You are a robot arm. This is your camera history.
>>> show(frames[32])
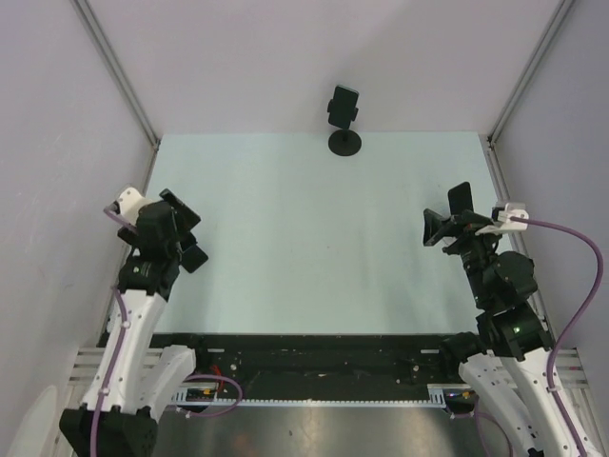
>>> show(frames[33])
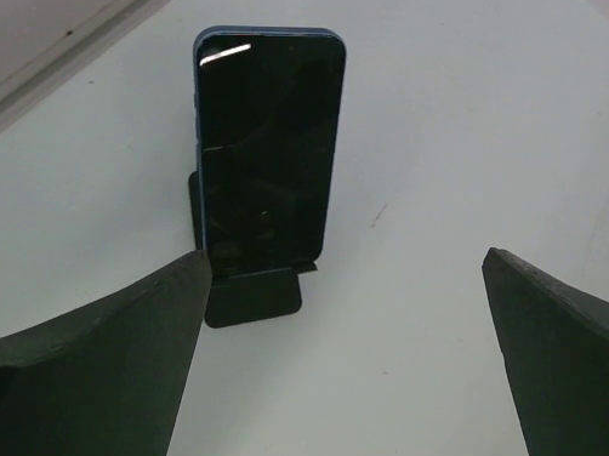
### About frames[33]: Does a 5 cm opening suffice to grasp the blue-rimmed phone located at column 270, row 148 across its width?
No

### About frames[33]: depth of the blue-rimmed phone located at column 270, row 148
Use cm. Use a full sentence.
The distance between the lens and the blue-rimmed phone located at column 270, row 148 is 24.8 cm.

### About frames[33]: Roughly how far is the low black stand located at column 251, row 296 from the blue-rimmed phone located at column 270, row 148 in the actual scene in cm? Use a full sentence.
In the real scene, the low black stand located at column 251, row 296 and the blue-rimmed phone located at column 270, row 148 are separated by 13.9 cm, point to point.

